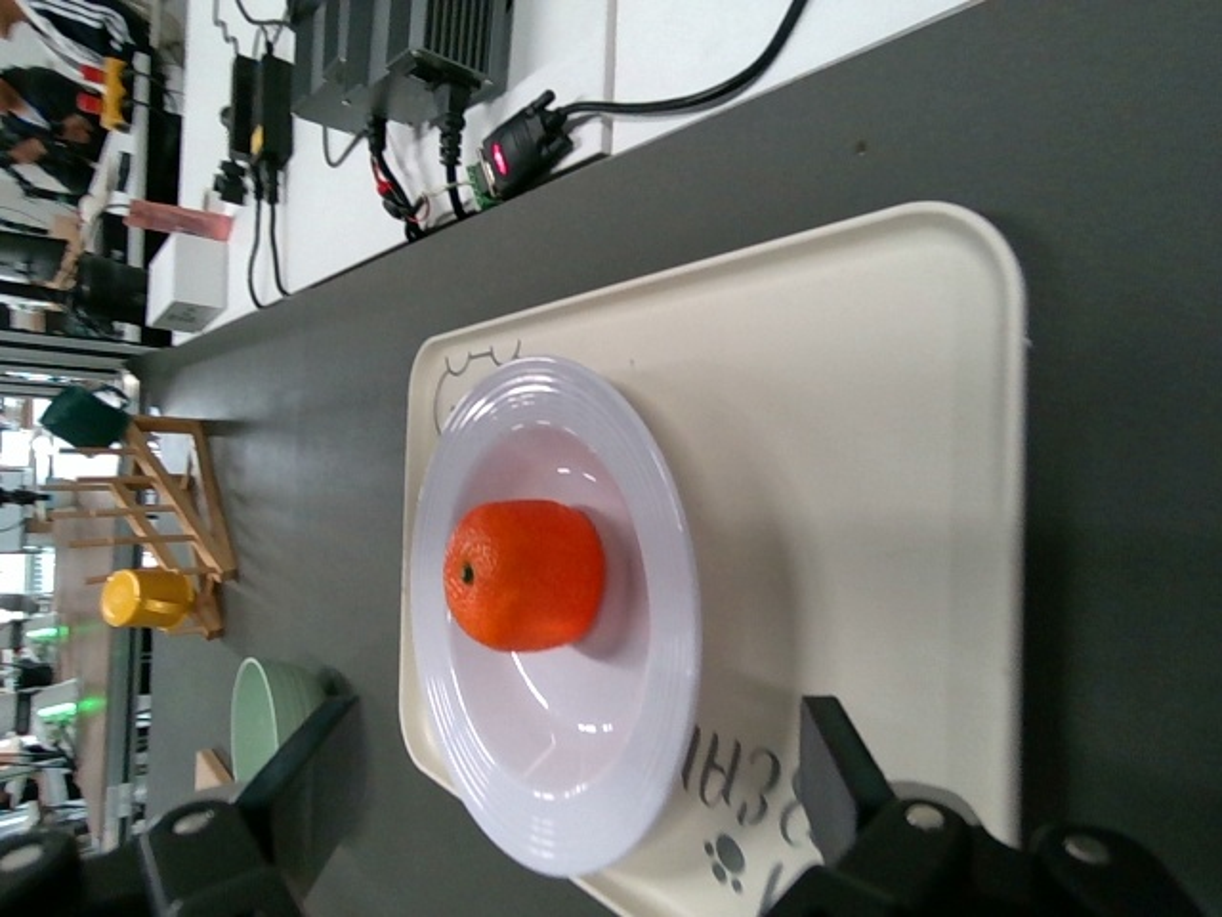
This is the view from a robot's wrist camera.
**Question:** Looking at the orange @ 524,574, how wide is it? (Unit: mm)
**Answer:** Close to 72 mm.

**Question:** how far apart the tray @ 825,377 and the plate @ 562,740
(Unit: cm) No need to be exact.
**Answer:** It's about 22 cm.

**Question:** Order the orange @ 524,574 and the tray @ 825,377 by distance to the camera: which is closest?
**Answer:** It's the tray.

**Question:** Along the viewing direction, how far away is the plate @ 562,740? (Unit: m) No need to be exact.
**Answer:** 0.36 m.

